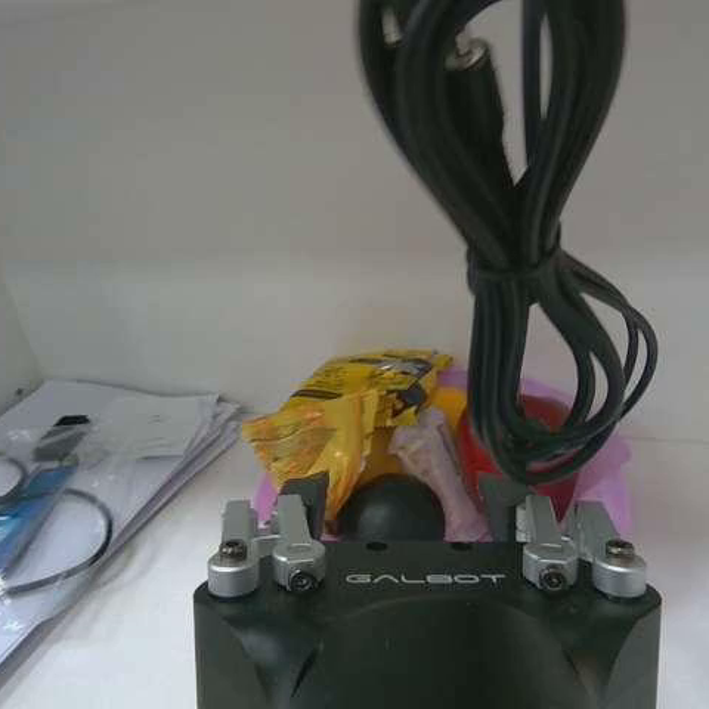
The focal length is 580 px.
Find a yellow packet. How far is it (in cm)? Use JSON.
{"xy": [402, 375], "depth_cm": 37.9}
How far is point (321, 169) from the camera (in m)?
0.410
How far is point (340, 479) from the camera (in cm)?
32.1
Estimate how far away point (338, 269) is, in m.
0.442
